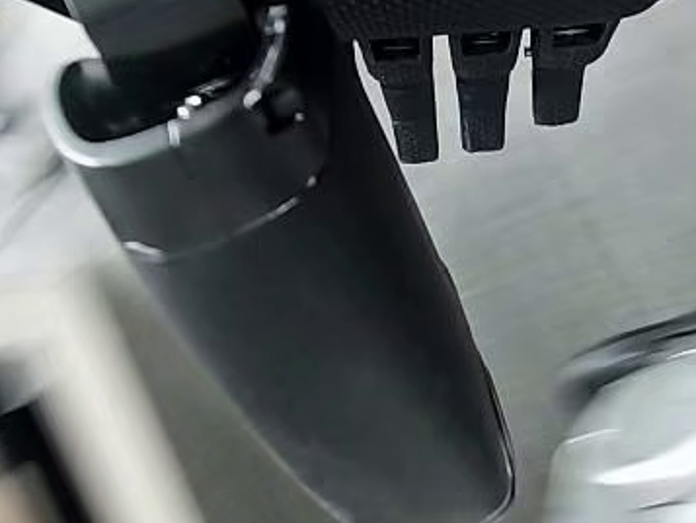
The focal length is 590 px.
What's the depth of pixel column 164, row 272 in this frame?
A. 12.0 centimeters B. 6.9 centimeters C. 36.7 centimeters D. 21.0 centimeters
B.
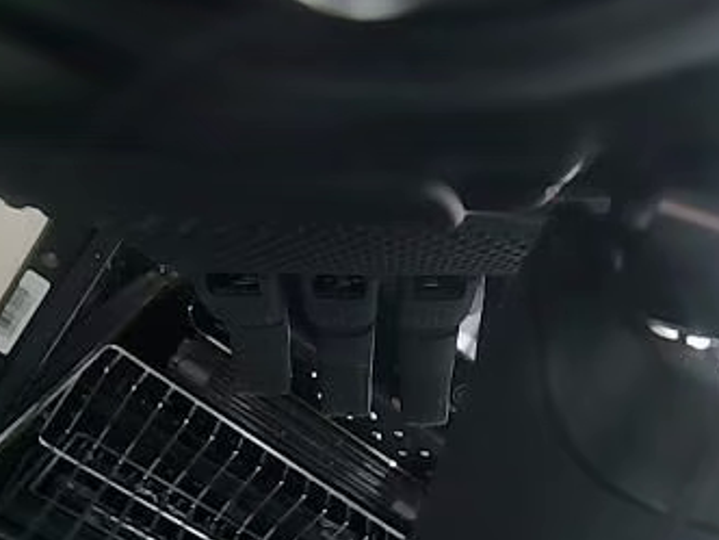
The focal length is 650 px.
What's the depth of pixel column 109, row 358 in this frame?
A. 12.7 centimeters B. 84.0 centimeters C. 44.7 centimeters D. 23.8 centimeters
C.
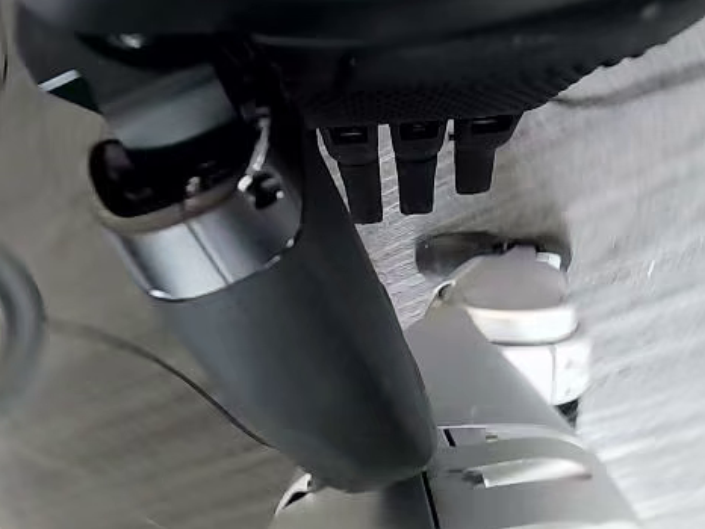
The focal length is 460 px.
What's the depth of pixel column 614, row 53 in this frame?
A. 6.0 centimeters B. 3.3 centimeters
A.
